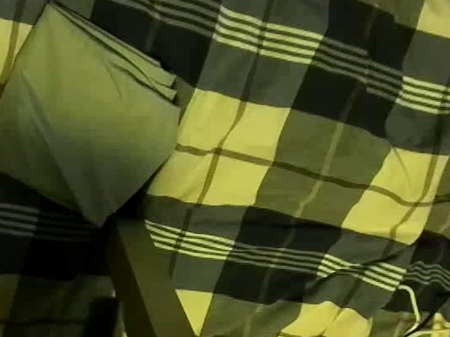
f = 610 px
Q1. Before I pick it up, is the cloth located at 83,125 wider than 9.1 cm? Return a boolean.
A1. true

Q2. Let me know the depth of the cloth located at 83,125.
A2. I'd say 71.5 cm.

